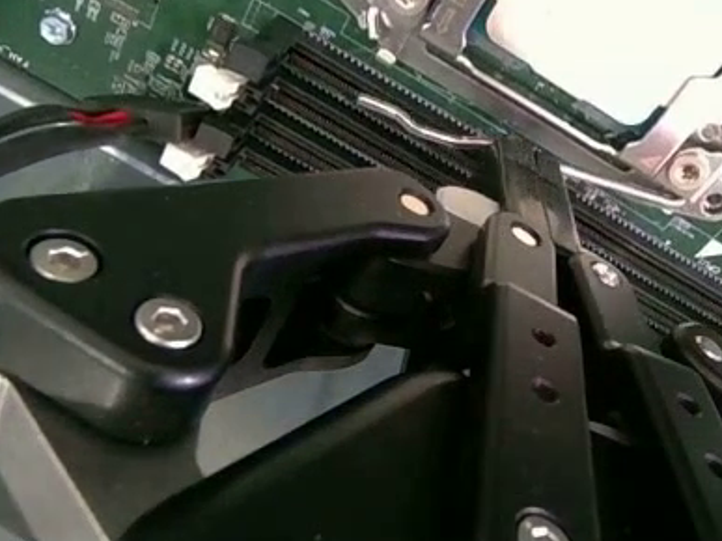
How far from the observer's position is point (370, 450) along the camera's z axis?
7.5 centimetres

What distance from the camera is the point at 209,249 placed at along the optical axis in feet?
0.287

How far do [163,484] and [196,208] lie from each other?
35mm

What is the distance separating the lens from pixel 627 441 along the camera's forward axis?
0.090 metres

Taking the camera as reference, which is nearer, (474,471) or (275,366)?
(474,471)

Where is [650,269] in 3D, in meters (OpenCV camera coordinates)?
(0.068, 0.000, 0.168)

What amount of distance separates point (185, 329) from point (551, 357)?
0.043 metres

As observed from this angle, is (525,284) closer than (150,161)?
Yes

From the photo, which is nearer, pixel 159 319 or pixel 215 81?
pixel 159 319

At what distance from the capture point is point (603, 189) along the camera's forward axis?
16.2cm

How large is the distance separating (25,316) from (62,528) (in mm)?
19

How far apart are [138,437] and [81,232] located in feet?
0.075

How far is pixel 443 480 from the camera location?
2.96 inches

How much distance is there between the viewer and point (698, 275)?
16.8 centimetres

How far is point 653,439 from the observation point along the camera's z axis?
85mm

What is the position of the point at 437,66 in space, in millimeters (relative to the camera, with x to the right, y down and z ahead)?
(16, -43, 151)

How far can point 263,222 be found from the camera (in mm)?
96
